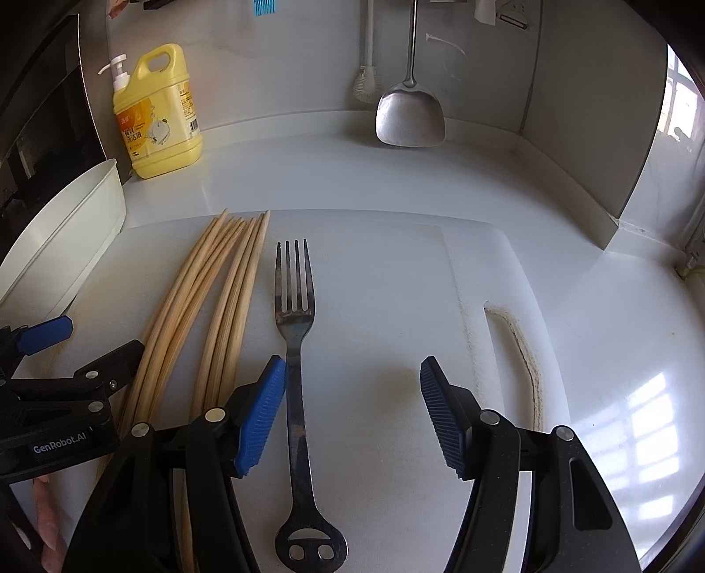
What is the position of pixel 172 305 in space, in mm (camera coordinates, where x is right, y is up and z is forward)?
(-110, -2, 139)

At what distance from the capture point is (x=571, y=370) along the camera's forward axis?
0.428 feet

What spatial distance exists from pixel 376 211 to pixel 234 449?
0.19 m

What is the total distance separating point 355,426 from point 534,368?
10.5 centimetres

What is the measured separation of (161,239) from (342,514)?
0.25 metres

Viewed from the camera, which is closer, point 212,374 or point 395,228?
point 212,374

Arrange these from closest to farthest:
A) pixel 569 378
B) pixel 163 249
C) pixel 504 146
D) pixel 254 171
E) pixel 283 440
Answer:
1. pixel 283 440
2. pixel 569 378
3. pixel 163 249
4. pixel 254 171
5. pixel 504 146

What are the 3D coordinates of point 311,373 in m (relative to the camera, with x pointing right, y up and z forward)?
(-0.020, -0.035, 0.126)

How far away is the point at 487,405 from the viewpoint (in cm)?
11.5

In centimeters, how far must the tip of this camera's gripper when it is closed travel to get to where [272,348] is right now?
4.5

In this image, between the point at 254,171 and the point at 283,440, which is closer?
the point at 283,440

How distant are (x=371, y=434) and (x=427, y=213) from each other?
185mm

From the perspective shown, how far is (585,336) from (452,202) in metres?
0.17

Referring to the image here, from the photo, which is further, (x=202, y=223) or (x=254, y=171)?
(x=254, y=171)

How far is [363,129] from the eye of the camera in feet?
1.20

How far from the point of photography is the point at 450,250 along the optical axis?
7.13 inches

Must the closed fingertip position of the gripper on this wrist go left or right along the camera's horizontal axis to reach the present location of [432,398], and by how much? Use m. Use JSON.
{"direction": "right", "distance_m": 0.028}

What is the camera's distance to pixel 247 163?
304mm

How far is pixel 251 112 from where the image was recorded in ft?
1.13

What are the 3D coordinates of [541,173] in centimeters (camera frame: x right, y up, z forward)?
(28.8, 19.5, 30.8)

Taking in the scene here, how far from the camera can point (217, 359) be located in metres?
0.12

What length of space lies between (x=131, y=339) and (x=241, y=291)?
3.45 inches

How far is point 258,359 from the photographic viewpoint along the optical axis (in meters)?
0.13

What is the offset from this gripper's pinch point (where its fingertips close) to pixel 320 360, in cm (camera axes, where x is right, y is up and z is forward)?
(-1.7, 0.7, 0.1)

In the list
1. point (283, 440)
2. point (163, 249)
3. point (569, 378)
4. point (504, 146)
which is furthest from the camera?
point (504, 146)

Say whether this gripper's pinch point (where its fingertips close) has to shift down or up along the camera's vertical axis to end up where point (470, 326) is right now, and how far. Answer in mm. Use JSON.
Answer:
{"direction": "up", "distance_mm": 22}

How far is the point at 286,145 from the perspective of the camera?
34.2 centimetres
